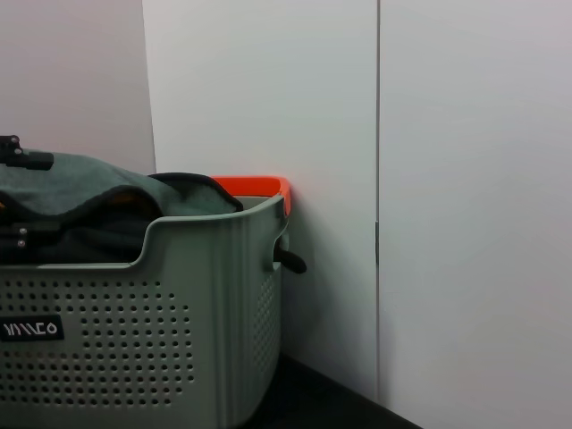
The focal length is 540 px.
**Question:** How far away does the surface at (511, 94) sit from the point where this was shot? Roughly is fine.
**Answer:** 422 mm

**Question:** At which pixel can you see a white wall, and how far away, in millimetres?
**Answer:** (464, 179), 464 mm

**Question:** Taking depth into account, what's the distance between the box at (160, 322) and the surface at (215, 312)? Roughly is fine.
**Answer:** 45 mm

